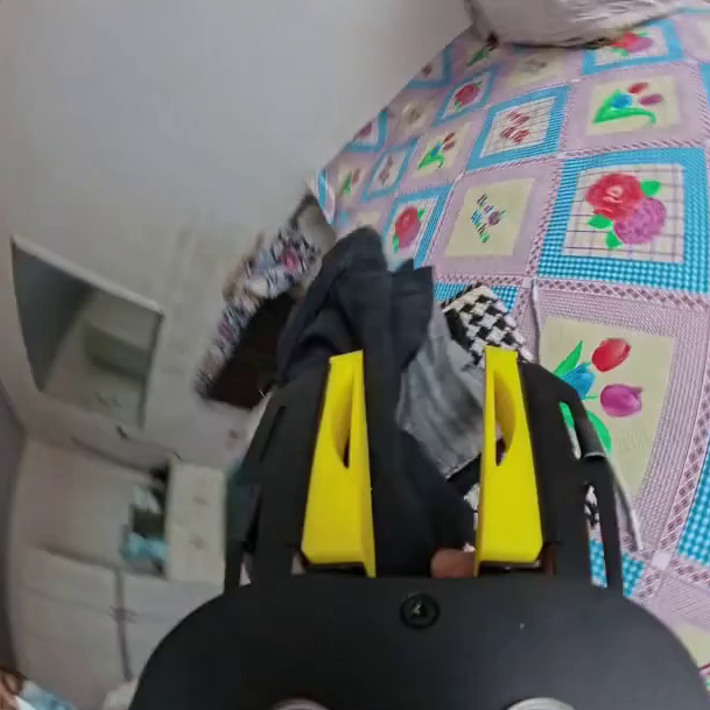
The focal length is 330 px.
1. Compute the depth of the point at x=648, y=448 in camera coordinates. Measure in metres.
The point at x=648, y=448 sits about 0.224 m away.
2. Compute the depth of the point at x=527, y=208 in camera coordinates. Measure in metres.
The point at x=527, y=208 sits about 0.480 m away.
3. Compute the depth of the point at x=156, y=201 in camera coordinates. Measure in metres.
The point at x=156, y=201 sits about 1.296 m away.
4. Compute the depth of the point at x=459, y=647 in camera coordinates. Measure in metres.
The point at x=459, y=647 sits about 0.037 m away.
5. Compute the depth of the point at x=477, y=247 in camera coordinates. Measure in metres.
The point at x=477, y=247 sits about 0.550 m away.
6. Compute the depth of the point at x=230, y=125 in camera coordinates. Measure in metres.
The point at x=230, y=125 sits about 1.097 m away.
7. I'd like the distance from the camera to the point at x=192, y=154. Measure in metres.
Looks like 1.158 m.
